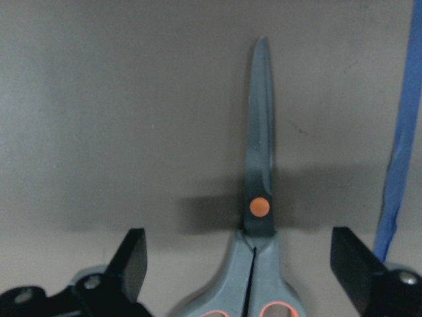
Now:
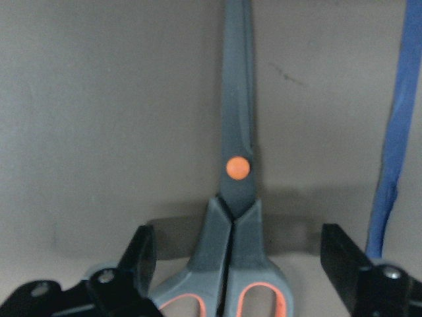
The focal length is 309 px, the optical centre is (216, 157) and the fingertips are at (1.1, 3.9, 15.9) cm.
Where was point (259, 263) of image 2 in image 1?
[277, 286]
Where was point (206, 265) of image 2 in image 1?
[232, 287]
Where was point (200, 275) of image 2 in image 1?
[227, 295]
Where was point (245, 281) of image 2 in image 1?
[265, 300]
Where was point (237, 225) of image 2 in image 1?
[258, 253]
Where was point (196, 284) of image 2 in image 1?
[223, 303]
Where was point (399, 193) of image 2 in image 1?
[398, 227]
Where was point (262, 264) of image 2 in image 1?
[279, 287]
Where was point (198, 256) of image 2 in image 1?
[225, 279]
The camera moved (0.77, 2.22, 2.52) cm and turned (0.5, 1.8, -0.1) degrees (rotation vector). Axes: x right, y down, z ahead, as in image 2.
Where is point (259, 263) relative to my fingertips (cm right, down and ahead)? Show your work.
Same point in image 1: (277, 286)
Lens distortion: small
Without the rotation = (277, 286) rotated by (-0.5, -1.8, 0.1) degrees = (267, 289)
Shift in y = 289 - 263 = 26 px
Pixels from centre = 289 - 157 = 132 px
Depth = (focal length · move down - pixels from centre · move ahead) / shift = (309 · 2.22 - 132 · 2.52) / 26 = (685.98 - 332.64) / 26 = 353.34 / 26 = 13.6 cm
Right of the camera = (x - centre x) · depth / focal length = (259 - 216) · 13.6 / 309 = 1.9 cm
Down from the camera = (y - centre y) · depth / focal length = (263 - 157) · 13.6 / 309 = 4.7 cm
Offset = (right, down, depth) - fingertips = (1.9, 4.7, 13.6) - (1.1, 3.9, 15.9) = (0.8, 0.8, -2.3) cm
Between the fingers? yes
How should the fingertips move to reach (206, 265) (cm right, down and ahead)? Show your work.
Same point in image 1: (232, 287)
Lens distortion: small
Without the rotation = (232, 287) rotated by (-0.5, -1.8, 0.1) degrees = (222, 290)
Shift in y = 290 - 265 = 25 px
Pixels from centre = 290 - 157 = 133 px
Depth = (focal length · move down - pixels from centre · move ahead) / shift = (309 · 2.22 - 133 · 2.52) / 25 = (685.98 - 335.16) / 25 = 350.82 / 25 = 14.0 cm
Right of the camera = (x - centre x) · depth / focal length = (206 - 216) · 14.0 / 309 = -0.5 cm
Down from the camera = (y - centre y) · depth / focal length = (265 - 157) · 14.0 / 309 = 4.9 cm
Offset = (right, down, depth) - fingertips = (-0.5, 4.9, 14.0) - (1.1, 3.9, 15.9) = (-1.6, 1.0, -1.9) cm
Between the fingers? yes
